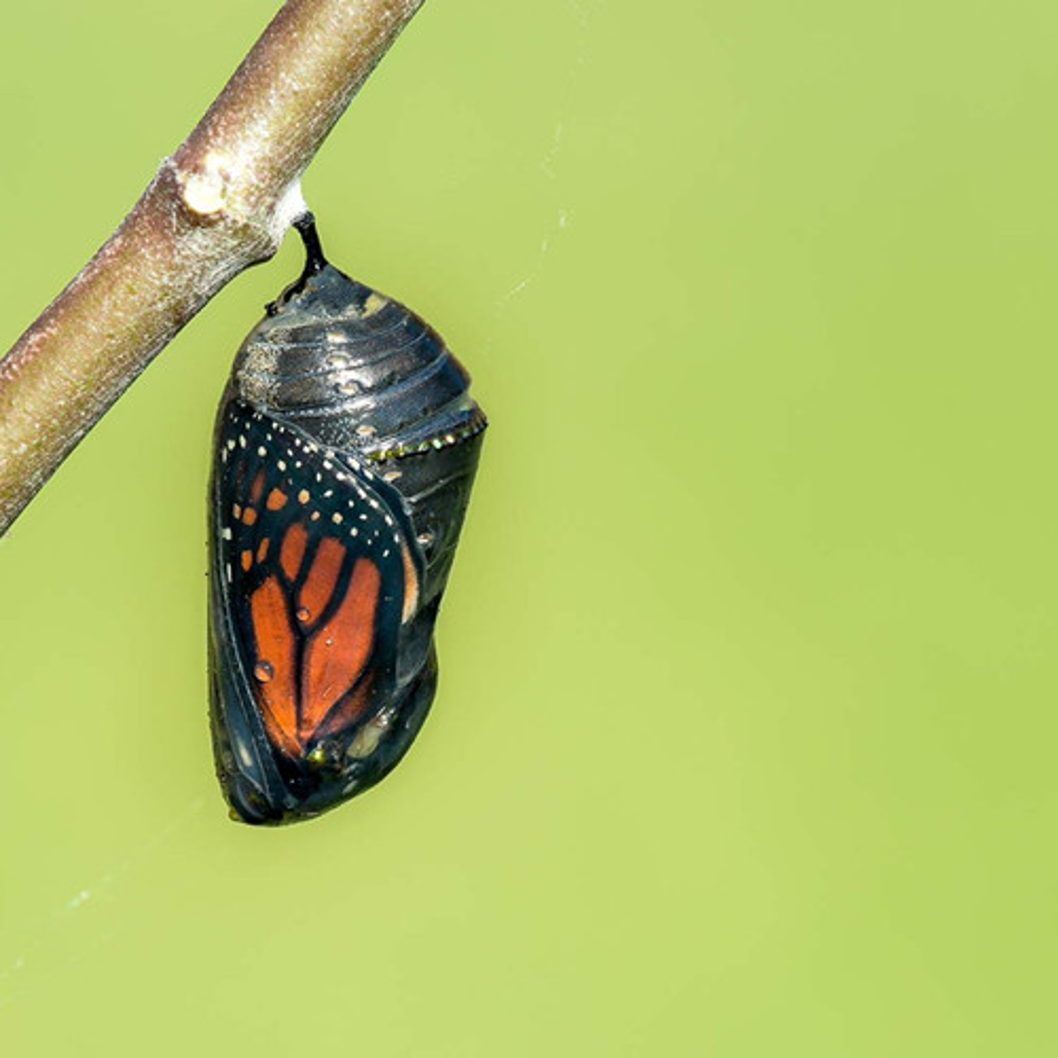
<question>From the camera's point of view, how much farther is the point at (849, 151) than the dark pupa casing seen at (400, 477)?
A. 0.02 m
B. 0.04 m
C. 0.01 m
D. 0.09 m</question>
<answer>A.</answer>
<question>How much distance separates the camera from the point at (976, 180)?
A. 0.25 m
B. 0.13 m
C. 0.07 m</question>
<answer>B.</answer>
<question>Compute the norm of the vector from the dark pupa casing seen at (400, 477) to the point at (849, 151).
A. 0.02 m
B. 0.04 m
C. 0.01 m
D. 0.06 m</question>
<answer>B.</answer>
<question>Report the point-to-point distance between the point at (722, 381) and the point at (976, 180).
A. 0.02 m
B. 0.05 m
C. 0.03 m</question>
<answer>A.</answer>
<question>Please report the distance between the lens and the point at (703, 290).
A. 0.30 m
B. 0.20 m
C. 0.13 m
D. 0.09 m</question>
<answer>C.</answer>
